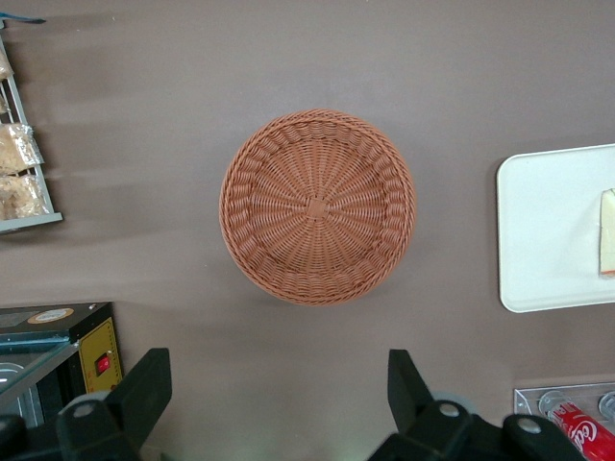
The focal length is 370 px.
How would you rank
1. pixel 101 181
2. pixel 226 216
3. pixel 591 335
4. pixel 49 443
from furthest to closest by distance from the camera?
pixel 591 335 > pixel 101 181 > pixel 226 216 > pixel 49 443

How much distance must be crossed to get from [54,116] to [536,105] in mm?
763

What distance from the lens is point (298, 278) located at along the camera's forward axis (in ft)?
1.990

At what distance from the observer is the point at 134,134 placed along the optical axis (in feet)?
1.942

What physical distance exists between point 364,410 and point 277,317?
23.6 cm

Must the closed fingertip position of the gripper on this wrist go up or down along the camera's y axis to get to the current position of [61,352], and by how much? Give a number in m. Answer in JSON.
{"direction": "down", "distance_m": 0.107}

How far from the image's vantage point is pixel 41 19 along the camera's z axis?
0.564 meters

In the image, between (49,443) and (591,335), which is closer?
(49,443)

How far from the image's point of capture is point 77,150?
1.956ft

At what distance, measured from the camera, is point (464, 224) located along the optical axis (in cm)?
61.5

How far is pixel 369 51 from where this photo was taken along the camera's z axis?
0.570m

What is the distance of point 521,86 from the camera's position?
579 millimetres

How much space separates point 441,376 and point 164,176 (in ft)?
1.921

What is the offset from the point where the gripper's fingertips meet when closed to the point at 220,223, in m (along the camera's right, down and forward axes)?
(-0.123, -0.071, 0.398)

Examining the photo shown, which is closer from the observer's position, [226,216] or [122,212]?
[226,216]

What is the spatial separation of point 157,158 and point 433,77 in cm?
45.6

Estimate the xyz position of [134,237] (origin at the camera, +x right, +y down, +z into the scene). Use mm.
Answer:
(-294, 4, 620)

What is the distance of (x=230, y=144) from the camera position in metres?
0.594

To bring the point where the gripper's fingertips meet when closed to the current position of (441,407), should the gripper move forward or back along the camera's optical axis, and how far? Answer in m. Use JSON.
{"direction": "back", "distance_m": 0.058}

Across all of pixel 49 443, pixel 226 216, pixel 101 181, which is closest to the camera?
pixel 49 443

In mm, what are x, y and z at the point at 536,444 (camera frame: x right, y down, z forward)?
(54, 50, 89)

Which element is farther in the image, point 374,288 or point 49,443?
point 374,288

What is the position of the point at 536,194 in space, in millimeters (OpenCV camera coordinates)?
(370, -67, 605)

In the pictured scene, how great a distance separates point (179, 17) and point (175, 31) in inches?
0.80

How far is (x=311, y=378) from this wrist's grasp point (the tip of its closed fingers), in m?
0.538

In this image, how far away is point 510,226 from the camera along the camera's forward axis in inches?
24.15

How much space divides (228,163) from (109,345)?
1.182 ft
